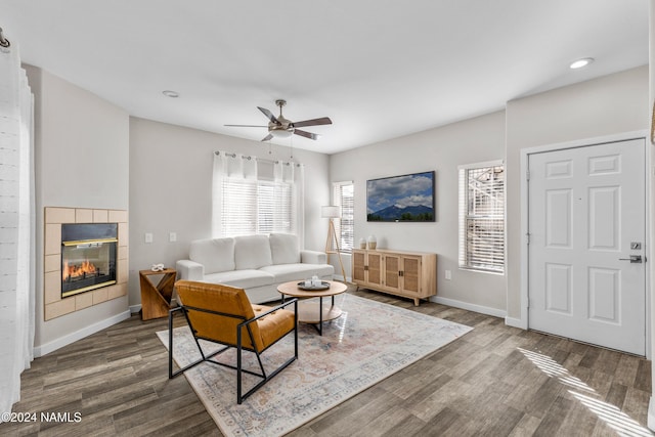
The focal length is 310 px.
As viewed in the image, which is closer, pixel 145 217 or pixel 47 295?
pixel 47 295

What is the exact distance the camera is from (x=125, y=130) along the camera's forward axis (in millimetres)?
4055

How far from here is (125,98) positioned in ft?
12.0

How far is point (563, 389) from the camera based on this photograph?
7.77ft

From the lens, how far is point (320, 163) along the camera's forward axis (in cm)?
662

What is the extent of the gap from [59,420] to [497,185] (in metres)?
4.97

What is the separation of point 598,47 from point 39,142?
16.8ft

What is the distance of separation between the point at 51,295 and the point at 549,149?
5.49m

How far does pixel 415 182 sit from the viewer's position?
512 cm

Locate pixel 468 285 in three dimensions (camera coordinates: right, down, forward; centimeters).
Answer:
(205, 97, 445)

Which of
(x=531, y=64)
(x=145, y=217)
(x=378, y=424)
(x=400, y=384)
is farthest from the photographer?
(x=145, y=217)

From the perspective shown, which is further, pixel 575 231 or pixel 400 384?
pixel 575 231

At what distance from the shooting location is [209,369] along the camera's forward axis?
8.64ft

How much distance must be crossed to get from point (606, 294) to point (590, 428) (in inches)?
67.9

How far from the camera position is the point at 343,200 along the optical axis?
6578 millimetres

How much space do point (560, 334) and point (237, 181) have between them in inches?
196

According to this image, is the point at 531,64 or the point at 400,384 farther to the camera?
the point at 531,64

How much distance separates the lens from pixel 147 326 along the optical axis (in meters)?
3.72

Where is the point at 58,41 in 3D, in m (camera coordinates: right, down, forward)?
(-2.20, -1.45, 2.51)

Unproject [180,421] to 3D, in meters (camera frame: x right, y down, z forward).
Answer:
(-0.95, 1.32, 1.99)

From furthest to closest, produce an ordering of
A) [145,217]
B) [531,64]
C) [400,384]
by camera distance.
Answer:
[145,217] > [531,64] > [400,384]

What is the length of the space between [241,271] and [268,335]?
8.08ft

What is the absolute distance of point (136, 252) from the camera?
4.30 m
